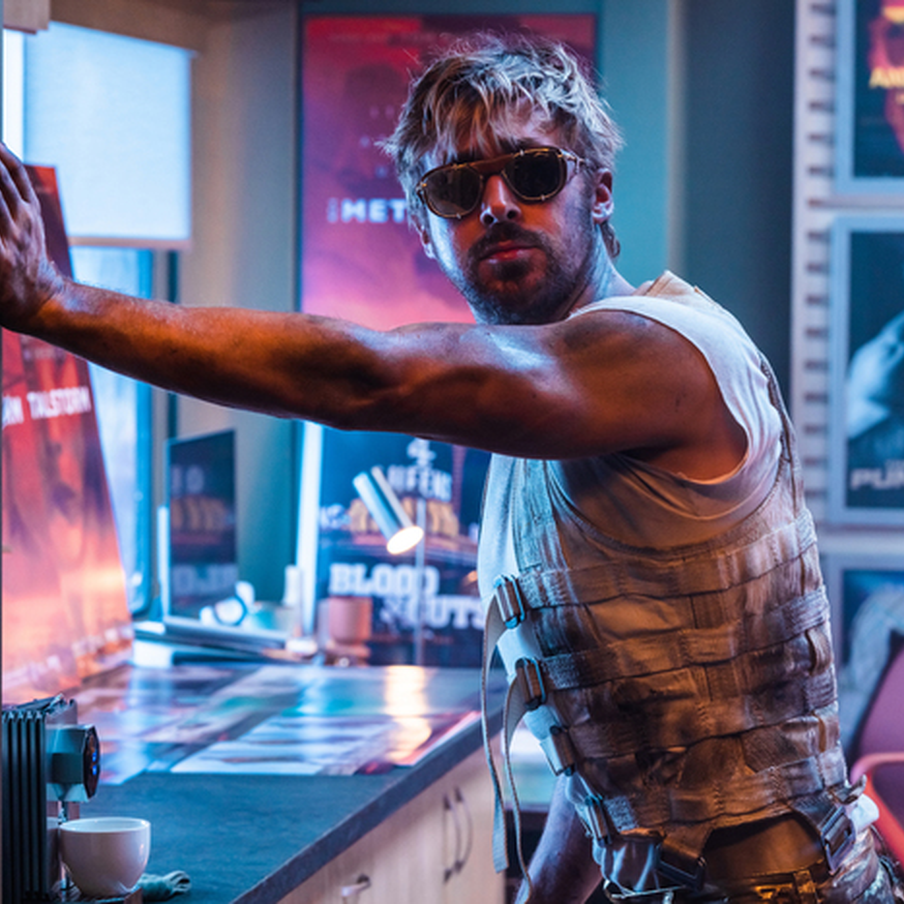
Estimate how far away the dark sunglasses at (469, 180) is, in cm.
341.3
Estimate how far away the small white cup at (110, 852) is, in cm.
350.0
